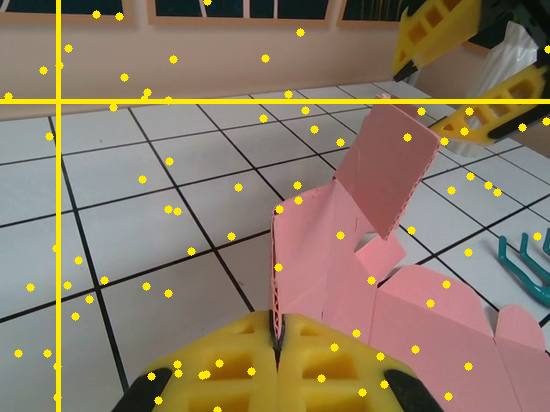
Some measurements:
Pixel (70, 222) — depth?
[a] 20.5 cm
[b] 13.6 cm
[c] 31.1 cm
[c]

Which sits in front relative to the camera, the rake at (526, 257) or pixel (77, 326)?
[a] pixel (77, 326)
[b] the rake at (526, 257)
[a]

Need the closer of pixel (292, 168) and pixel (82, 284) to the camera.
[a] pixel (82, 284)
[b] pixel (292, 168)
[a]

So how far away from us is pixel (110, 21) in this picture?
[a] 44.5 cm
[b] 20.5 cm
[a]

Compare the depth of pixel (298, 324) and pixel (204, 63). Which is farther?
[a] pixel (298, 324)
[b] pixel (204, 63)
[b]

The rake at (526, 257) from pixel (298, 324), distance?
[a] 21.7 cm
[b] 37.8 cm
[b]

